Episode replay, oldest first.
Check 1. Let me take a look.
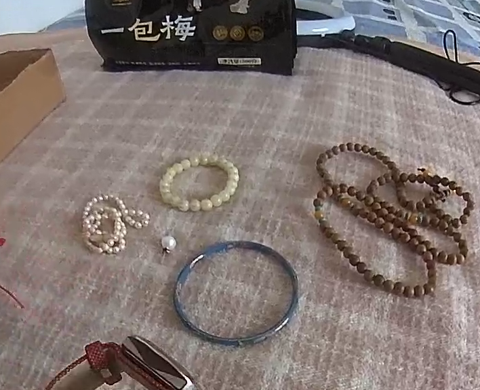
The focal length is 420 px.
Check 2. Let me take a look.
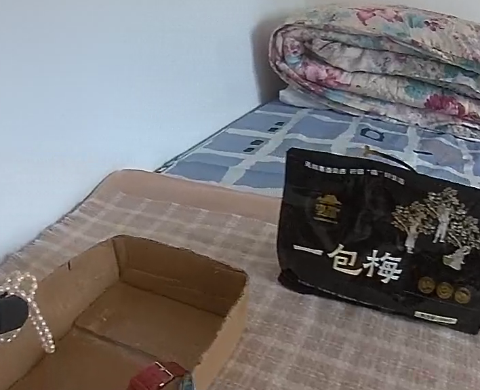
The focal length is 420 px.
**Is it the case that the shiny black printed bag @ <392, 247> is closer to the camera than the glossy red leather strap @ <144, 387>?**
Nope.

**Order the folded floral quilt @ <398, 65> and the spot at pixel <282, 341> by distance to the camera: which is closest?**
The spot at pixel <282, 341>.

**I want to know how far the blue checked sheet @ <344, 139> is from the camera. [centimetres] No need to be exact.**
93 cm.

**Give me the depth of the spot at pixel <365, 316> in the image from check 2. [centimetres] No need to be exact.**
40 cm.

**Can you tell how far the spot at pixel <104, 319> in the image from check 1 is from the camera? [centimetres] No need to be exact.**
22 cm.

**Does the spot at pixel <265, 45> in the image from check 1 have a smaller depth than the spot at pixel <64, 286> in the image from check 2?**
Nope.

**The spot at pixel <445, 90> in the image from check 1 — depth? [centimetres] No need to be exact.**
44 cm.

